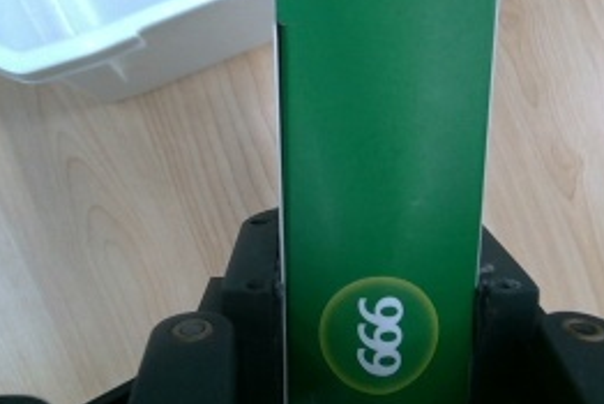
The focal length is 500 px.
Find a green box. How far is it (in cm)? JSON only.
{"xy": [383, 33], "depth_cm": 6.9}
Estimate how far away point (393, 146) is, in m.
0.073
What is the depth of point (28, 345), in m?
0.284
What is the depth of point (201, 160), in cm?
29.4
